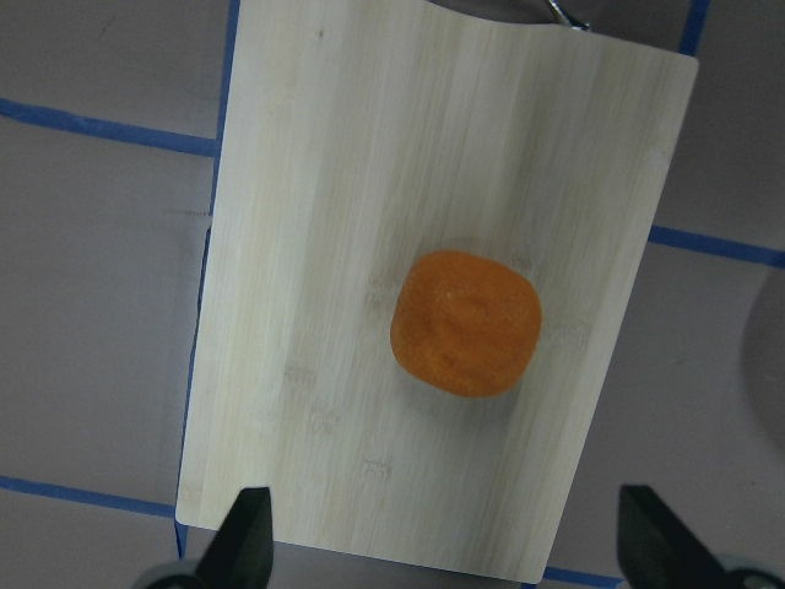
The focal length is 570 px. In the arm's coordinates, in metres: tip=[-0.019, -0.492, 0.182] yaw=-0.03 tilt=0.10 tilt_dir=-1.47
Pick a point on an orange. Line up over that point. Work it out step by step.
Orange: pixel (466, 322)
Where the gripper would land: (419, 365)
Error right in the image ≈ 0.021 m
Error up in the image ≈ 0.023 m
Image right, in the arm's axes = (cos(yaw), sin(yaw)) = (cos(-0.03), sin(-0.03)) = (1.000, -0.030)
Image up, in the arm's axes = (-sin(yaw), cos(yaw)) = (0.030, 1.000)
Move = error right * image right + error up * image up = 0.021 * (1.000, -0.030) + 0.023 * (0.030, 1.000) = (0.022, 0.022) m
Goal = tip + move = (-0.019, -0.492) + (0.022, 0.022) = (0.003, -0.470) m
Distance to move = sqrt(0.022^2 + 0.022^2) = 0.031 m
Lined up to begin with (within 0.02 m)? 0.031 >= 0.02, so no
